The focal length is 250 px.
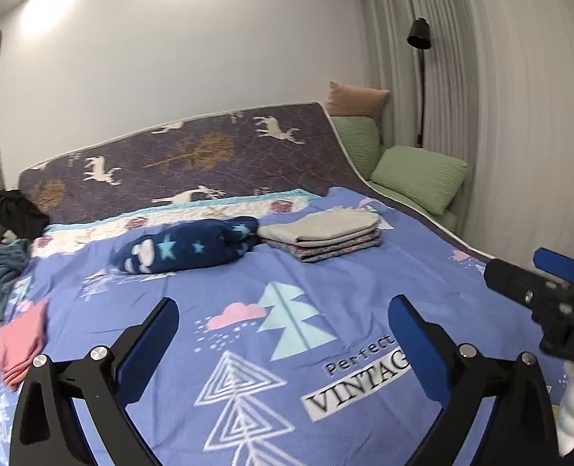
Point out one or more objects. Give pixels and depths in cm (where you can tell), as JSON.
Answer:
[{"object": "deer-print mattress cover", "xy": [205, 152], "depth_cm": 116.5}, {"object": "rumpled navy star-print garment", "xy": [190, 247], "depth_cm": 48.6}, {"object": "black floor lamp", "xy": [419, 33], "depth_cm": 78.8}, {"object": "blue printed bedspread", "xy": [329, 288], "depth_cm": 39.8}, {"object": "folded pink garment", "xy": [22, 341]}]

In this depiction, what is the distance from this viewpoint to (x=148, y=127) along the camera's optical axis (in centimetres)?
114.7

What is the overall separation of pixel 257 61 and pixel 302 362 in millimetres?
1526

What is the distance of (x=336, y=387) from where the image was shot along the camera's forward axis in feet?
0.776

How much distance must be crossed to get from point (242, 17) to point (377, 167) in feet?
4.098

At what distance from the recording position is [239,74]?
123.9cm

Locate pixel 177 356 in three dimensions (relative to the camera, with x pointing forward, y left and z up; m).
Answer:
(0.282, 0.142, -0.163)

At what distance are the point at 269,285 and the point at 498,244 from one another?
46.49 inches

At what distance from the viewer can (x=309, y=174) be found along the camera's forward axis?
1.198 meters

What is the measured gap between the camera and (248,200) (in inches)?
39.63

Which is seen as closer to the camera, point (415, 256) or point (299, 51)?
point (415, 256)

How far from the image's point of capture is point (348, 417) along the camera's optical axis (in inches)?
7.90

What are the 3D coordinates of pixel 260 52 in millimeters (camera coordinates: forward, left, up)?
(1227, 159, 1070)

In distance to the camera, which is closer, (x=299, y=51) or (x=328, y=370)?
(x=328, y=370)

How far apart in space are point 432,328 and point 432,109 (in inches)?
57.09

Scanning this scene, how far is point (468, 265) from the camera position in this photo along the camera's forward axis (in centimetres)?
50.8

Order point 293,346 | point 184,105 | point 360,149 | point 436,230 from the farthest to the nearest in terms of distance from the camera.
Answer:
point 360,149, point 184,105, point 436,230, point 293,346

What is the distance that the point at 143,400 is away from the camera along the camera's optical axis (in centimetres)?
21.2
